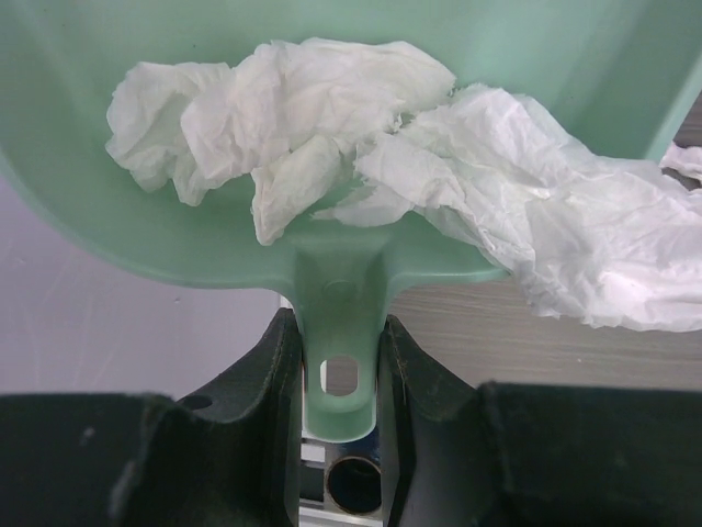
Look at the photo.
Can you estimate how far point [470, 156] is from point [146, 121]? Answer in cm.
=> Roughly 8.0 cm in a straight line.
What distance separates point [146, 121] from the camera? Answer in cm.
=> Point [146, 121] sits about 10.3 cm away.
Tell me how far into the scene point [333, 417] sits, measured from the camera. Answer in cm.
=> Point [333, 417] sits about 12.6 cm away.
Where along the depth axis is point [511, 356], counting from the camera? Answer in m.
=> 0.458 m.
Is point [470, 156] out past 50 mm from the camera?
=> yes
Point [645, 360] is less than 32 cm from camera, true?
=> no
